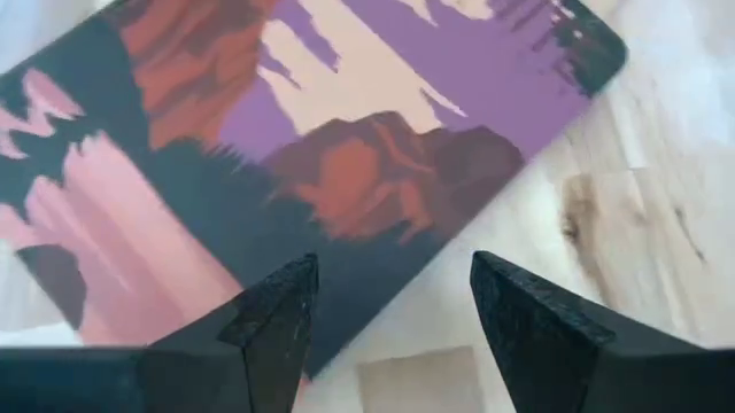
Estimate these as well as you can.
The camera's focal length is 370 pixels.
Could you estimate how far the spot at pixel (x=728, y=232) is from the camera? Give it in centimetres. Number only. 14.5
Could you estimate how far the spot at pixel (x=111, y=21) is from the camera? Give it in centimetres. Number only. 14.5
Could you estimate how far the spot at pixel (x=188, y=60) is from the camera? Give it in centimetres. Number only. 13.9
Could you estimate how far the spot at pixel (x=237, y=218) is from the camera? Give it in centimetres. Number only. 13.2
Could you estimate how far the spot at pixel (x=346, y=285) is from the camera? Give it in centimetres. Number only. 13.0
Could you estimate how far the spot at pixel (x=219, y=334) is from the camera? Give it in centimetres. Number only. 6.0
